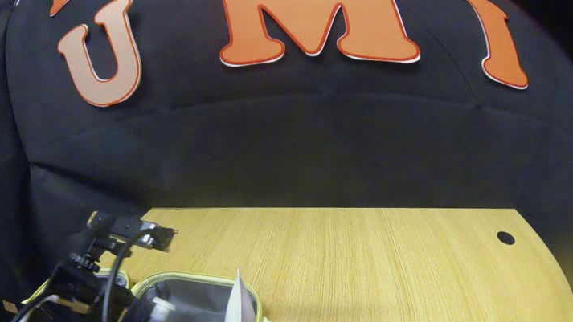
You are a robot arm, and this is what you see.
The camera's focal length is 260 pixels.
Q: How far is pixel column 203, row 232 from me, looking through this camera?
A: 59.1 cm
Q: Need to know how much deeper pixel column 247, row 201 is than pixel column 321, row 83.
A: 18.1 cm
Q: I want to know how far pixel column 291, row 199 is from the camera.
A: 63.3 cm
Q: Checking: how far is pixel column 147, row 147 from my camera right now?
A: 59.2 cm
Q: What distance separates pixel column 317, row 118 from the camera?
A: 51.3 cm
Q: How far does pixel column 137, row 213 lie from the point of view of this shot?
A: 72.4 cm
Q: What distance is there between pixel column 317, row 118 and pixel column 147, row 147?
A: 42.0 cm
